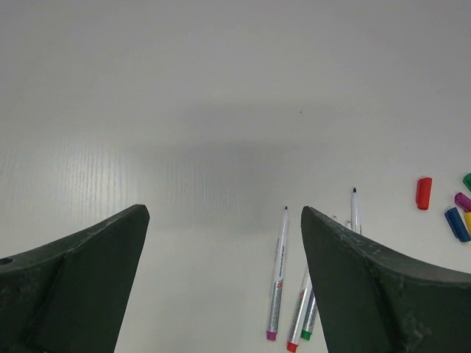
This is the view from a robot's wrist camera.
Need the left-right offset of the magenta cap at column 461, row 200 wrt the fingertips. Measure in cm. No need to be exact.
right by 28 cm
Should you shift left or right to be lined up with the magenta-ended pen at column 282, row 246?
right
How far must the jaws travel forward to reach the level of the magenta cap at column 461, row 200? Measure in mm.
~133 mm
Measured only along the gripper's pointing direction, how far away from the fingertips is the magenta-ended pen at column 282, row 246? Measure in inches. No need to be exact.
~2 in
